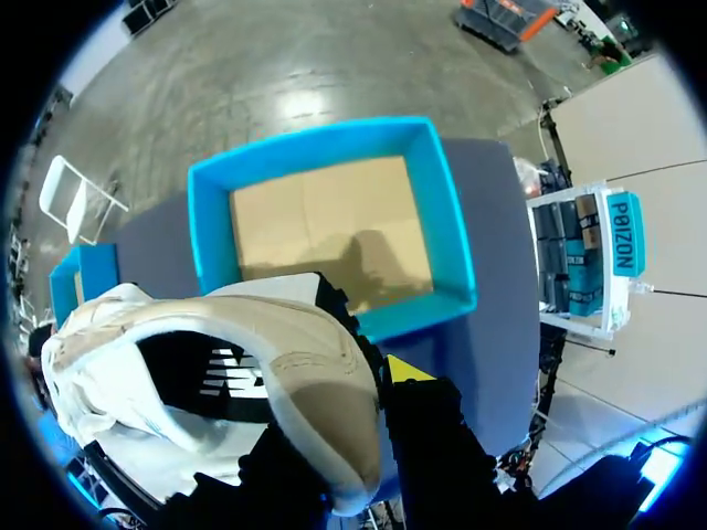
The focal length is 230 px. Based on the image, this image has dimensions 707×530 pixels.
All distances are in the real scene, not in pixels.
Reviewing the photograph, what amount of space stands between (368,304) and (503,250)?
334 millimetres

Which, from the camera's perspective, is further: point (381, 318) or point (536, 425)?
point (536, 425)

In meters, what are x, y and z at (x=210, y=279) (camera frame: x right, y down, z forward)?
(-0.222, 0.012, 0.272)

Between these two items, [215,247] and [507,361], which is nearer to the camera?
[215,247]

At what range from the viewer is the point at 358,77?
116.9cm

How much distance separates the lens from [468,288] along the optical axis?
1.036 ft

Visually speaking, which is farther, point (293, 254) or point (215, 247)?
point (293, 254)

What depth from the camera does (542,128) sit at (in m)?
1.438

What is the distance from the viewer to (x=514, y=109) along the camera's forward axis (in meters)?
1.373

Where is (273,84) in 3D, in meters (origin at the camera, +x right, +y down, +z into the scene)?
(-0.640, -1.258, 1.083)

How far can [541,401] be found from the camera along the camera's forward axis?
143.5cm

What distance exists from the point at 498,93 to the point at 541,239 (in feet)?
4.480

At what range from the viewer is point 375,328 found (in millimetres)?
318

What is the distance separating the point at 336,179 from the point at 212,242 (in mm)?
246

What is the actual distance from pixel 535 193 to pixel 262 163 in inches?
61.68

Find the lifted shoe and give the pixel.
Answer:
(320, 375)

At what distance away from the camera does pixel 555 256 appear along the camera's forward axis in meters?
1.098

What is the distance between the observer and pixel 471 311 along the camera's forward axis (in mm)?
465
